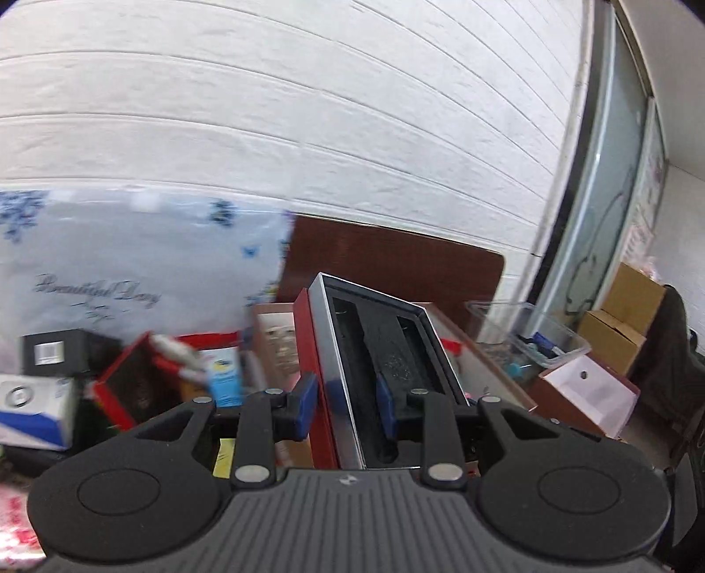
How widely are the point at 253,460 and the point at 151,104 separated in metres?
0.38

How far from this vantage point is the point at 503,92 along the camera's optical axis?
50.2 centimetres

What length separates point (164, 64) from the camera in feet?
0.83

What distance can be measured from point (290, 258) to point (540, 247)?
2.321 ft

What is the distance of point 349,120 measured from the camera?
1.310 feet

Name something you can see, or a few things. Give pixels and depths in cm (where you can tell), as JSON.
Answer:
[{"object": "black box", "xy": [57, 352]}, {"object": "floral plastic bag", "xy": [132, 264], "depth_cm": 31.9}, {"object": "white-and-blue carton", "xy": [35, 410]}, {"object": "dark wooden board", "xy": [396, 259], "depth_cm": 50.5}, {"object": "open red box", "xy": [128, 383], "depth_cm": 27.4}, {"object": "clear plastic bin", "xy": [528, 335]}]

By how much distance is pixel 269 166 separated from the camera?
0.38 meters

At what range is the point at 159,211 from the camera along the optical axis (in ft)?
1.02

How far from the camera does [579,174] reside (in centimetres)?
76.6

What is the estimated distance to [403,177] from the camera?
48.7cm

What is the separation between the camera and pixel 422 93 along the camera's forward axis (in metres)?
0.43

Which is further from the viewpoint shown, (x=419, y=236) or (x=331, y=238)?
(x=419, y=236)

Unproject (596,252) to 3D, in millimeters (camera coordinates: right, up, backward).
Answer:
(1036, 193, -1065)

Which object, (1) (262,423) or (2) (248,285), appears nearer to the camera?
(1) (262,423)

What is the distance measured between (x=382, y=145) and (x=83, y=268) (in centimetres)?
43.3

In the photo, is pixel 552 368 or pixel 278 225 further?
pixel 552 368

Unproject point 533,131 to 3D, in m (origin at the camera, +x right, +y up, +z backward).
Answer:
(0.428, 0.386, -0.594)

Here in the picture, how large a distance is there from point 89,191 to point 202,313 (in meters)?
0.21
